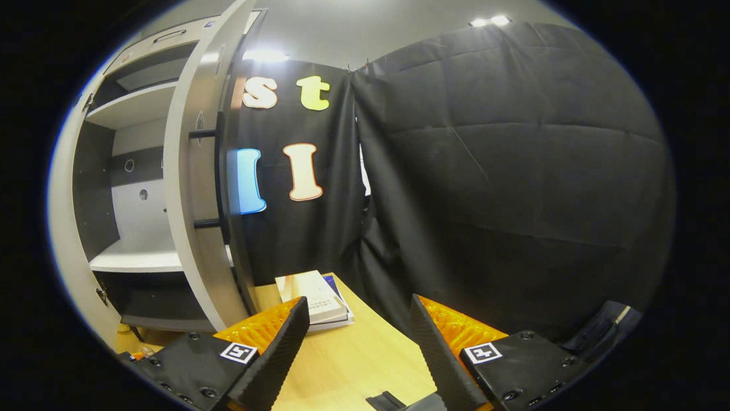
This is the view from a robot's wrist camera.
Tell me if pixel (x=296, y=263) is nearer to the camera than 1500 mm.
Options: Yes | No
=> Yes
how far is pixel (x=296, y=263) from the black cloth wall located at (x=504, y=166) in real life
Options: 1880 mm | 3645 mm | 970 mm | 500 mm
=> 970 mm
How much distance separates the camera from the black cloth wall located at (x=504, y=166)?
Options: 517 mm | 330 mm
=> 517 mm
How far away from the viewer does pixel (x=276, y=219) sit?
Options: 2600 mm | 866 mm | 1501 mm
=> 866 mm
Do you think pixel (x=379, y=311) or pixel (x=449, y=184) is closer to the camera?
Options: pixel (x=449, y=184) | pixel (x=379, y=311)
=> pixel (x=449, y=184)
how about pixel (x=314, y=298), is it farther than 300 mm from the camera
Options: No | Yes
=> Yes
